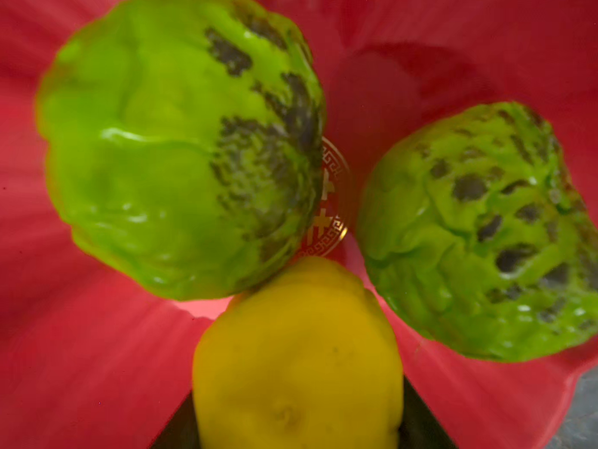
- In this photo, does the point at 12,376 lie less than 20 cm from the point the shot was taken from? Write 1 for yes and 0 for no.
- 1
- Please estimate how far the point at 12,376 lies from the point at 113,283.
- 3.8 cm
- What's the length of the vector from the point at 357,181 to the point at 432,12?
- 6.2 cm
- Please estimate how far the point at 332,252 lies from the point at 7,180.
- 12.0 cm
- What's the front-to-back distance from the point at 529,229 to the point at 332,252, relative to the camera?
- 7.1 cm
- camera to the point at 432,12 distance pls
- 9.3 cm
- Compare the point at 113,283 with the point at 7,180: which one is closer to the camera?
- the point at 7,180
